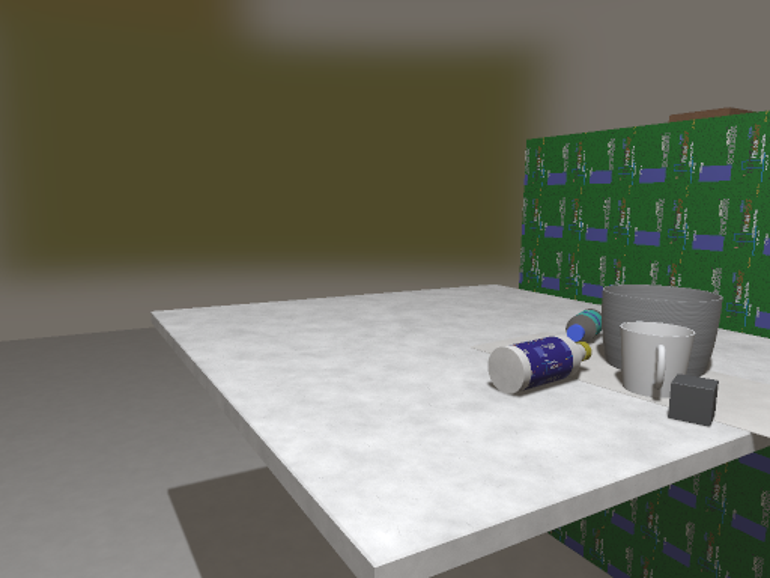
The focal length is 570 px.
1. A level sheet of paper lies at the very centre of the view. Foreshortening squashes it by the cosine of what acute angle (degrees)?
81 deg
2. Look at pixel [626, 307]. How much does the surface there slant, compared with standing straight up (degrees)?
1 deg
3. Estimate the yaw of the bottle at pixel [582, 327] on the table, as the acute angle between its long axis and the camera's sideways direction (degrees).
57 deg
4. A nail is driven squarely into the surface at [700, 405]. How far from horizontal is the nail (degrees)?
0 deg
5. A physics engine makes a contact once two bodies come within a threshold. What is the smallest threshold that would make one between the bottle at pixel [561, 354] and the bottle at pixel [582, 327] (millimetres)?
140 mm
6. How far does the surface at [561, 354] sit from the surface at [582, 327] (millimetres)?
264 mm
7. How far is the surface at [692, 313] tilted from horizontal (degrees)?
89 deg
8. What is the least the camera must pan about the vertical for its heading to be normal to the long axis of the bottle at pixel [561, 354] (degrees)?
37 deg
